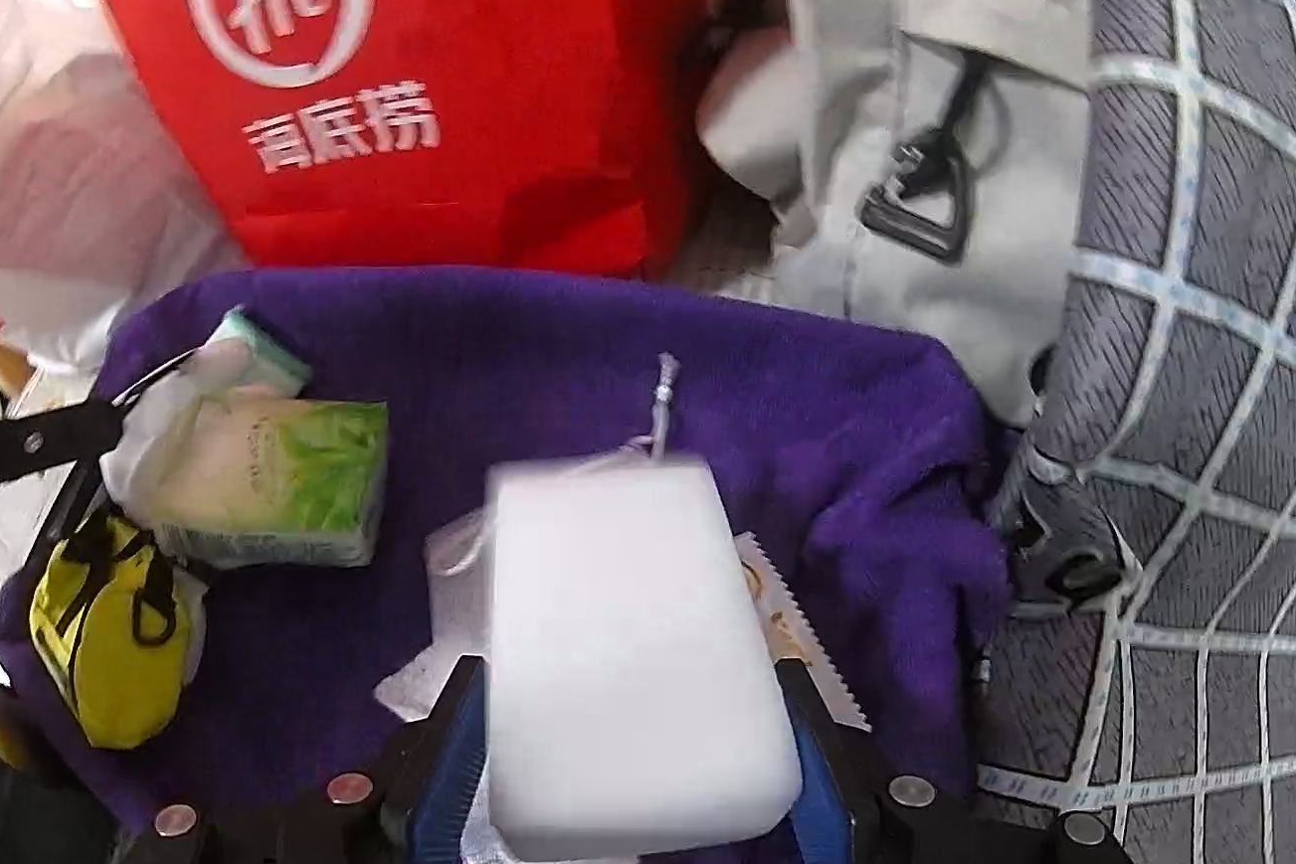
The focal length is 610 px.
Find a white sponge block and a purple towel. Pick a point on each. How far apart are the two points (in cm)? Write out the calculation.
White sponge block: at (637, 702), depth: about 9.8 cm
Purple towel: at (841, 442), depth: about 16.0 cm
Gap in the image plane: about 7.6 cm
Depth gap = 16.0 - 9.8 = 6.2 cm
Straight-line distance = sqrt(gap in the image plane^2 + depth gap^2) = sqrt(7.6^2 + 6.2^2) = 9.8 cm
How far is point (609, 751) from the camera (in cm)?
9.3
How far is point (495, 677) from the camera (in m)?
0.10
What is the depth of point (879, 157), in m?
0.14
